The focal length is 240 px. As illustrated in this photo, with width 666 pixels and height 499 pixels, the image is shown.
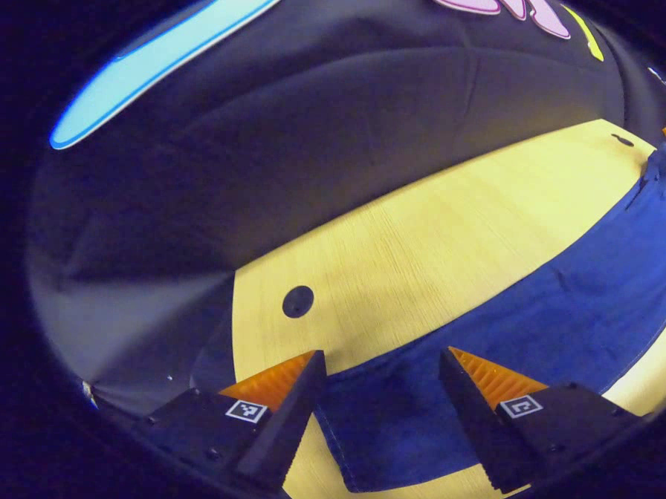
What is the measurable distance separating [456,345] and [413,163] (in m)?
0.284

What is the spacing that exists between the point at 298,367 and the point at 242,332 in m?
0.247

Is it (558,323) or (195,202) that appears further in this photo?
(195,202)

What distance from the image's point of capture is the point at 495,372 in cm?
9.1

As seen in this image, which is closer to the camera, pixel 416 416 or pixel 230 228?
pixel 416 416

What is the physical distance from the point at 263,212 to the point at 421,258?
222 mm

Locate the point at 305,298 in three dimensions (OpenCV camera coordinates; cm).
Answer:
(-4.0, 7.7, 32.3)

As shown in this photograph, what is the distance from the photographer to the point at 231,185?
10.09 inches

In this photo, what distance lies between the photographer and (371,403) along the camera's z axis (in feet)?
0.625

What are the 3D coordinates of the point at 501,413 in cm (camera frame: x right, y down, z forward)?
(5.9, 7.3, 5.2)

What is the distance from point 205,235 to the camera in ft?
1.022

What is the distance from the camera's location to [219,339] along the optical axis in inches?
16.04

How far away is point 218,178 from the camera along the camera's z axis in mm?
240

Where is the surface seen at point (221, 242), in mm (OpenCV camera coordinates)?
(-174, -12, 338)

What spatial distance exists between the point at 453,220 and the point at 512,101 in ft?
0.832

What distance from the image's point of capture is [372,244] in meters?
0.333

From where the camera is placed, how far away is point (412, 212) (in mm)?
338

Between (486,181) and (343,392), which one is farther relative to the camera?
(486,181)

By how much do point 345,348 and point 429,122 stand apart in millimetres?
332

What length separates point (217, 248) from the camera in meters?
0.347

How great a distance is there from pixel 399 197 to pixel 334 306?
0.223 metres
